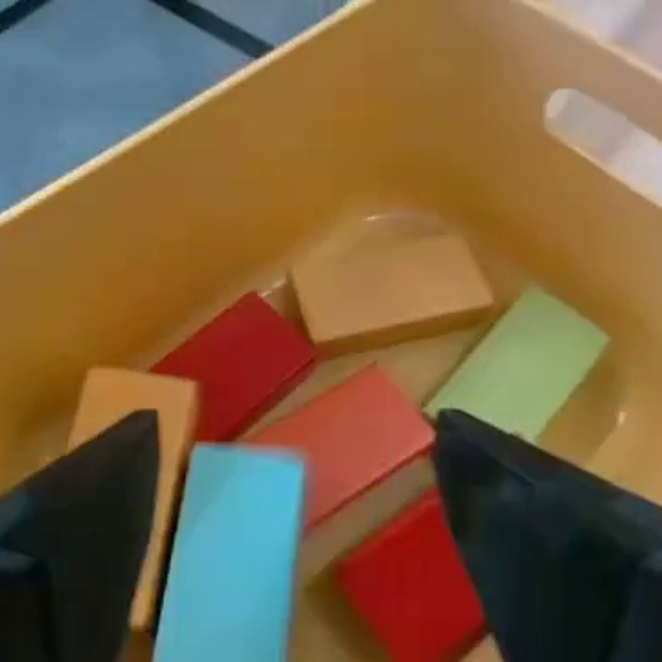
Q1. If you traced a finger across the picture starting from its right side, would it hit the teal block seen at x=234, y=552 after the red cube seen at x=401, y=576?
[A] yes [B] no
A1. [A] yes

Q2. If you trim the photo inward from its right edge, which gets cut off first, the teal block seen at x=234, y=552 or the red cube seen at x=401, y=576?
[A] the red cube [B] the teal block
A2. [A] the red cube

